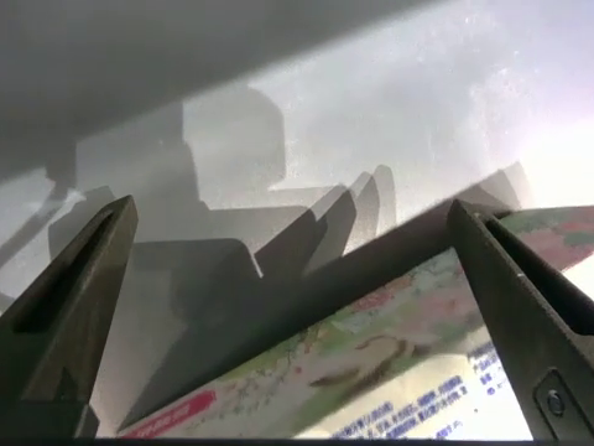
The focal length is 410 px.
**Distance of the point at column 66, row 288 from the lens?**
3.5in

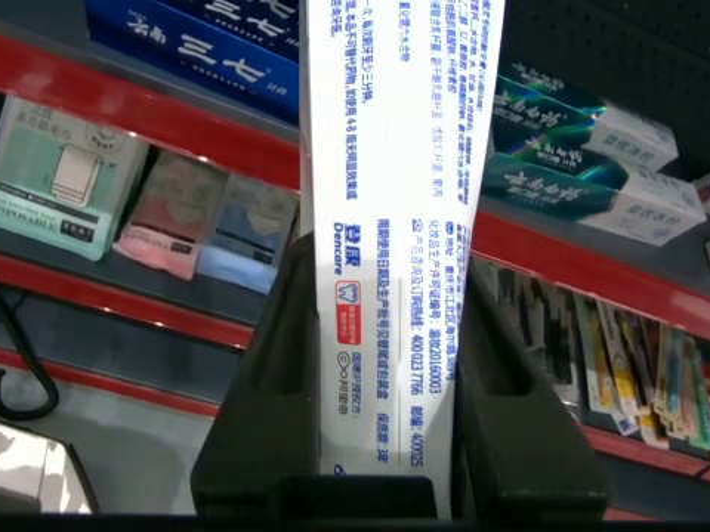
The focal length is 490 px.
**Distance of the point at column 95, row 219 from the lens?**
25.8in

